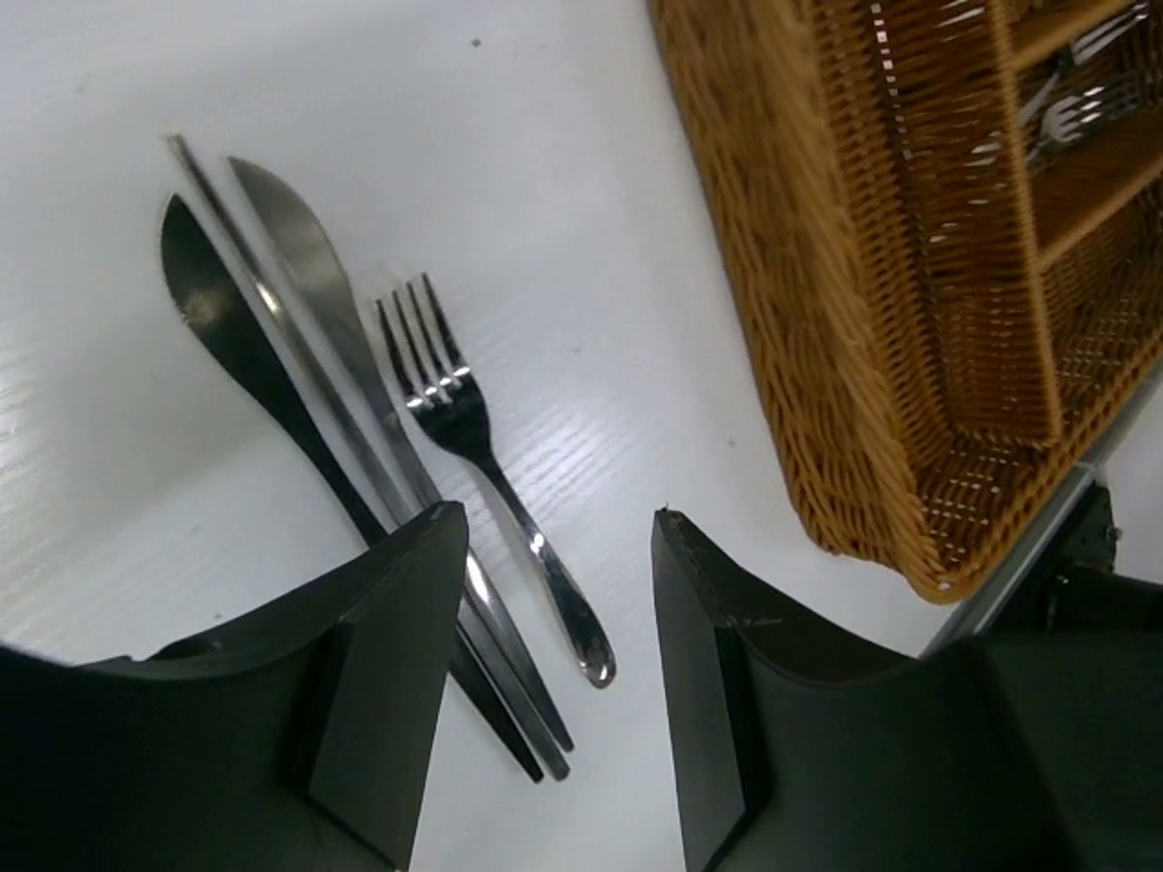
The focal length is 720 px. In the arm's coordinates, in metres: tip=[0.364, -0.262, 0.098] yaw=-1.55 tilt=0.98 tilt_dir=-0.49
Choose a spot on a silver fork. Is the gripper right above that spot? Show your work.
Silver fork: pixel (449, 409)
Going straight down, the gripper lands at: (408, 481)
Offset right in the picture ≈ 0.013 m
Offset up in the picture ≈ 0.022 m
Picture right, in the arm's axes = (cos(yaw), sin(yaw)) = (cos(-1.55), sin(-1.55)) = (0.021, -1.000)
Picture up, in the arm's axes = (-sin(yaw), cos(yaw)) = (1.000, 0.021)
Move = offset right × picture right + offset up × picture up = 0.013 × (0.021, -1.000) + 0.022 × (1.000, 0.021) = (0.022, -0.013) m
Target = tip + move = (0.364, -0.262) + (0.022, -0.013) = (0.386, -0.275) m
Length of the move = √(0.022² + (-0.013)²) = 0.026 m
Lined up (within 0.02 m)? 0.026 ≥ 0.02, so no
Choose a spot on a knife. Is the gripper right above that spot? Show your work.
Knife: pixel (304, 249)
Going straight down, the gripper lands at: (408, 481)
Offset right in the picture ≈ -0.030 m
Offset up in the picture ≈ 0.065 m
Picture right, in the arm's axes = (cos(yaw), sin(yaw)) = (cos(-1.55), sin(-1.55)) = (0.021, -1.000)
Picture up, in the arm's axes = (-sin(yaw), cos(yaw)) = (1.000, 0.021)
Move = offset right × picture right + offset up × picture up = -0.030 × (0.021, -1.000) + 0.065 × (1.000, 0.021) = (0.064, 0.031) m
Target = tip + move = (0.364, -0.262) + (0.064, 0.031) = (0.428, -0.231) m
Length of the move = √(0.064² + 0.031²) = 0.071 m
Lined up (within 0.02 m)? 0.071 ≥ 0.02, so no
